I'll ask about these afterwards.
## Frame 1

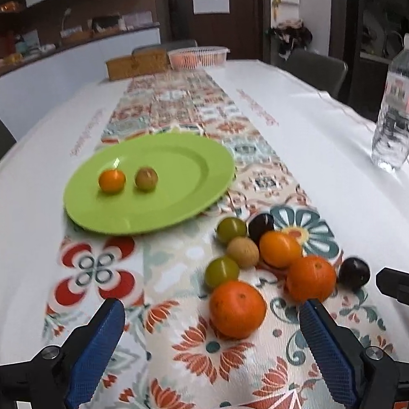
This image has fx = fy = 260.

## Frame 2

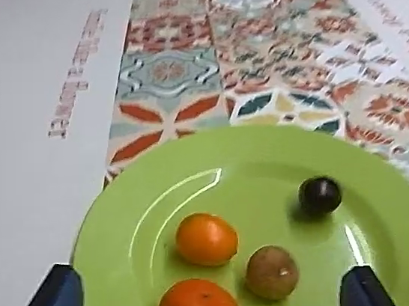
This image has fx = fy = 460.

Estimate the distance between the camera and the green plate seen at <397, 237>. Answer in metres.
0.258
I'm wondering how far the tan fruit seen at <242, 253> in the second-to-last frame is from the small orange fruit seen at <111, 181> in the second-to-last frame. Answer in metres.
0.184
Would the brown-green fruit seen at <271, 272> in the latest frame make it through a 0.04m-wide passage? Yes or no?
Yes
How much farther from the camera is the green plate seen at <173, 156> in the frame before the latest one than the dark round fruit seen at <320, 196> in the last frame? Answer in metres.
0.080
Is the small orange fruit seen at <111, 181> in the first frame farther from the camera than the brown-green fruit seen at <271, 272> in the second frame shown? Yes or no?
Yes
